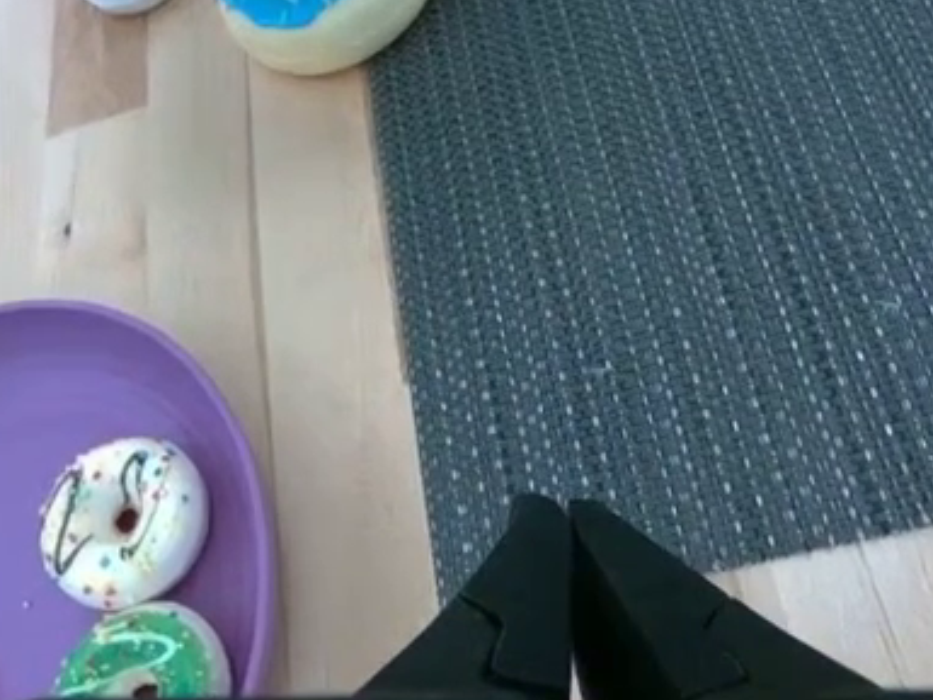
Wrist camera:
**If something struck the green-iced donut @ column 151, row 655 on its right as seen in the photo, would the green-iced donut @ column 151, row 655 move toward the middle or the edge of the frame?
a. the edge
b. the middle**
a. the edge

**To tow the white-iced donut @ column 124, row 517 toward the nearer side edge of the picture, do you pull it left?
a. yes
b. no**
a. yes

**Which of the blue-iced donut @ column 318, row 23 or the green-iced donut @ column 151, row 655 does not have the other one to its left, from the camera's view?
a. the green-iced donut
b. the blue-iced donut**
a. the green-iced donut

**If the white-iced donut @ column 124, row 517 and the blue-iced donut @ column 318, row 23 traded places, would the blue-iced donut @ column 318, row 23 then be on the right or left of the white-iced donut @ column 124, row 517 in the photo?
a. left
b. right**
a. left

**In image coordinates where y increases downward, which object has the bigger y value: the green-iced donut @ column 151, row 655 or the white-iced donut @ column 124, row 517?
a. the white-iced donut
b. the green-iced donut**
b. the green-iced donut

